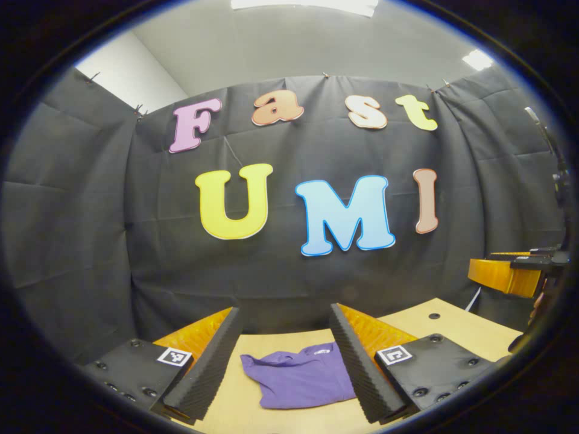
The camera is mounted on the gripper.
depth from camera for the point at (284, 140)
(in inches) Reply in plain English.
Seen from the camera, the point at (284, 140) lies at a depth of 31.1 in.

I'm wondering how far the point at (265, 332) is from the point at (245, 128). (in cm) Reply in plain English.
The real-world distance between the point at (245, 128) and the point at (265, 332) is approximately 105.3 cm.

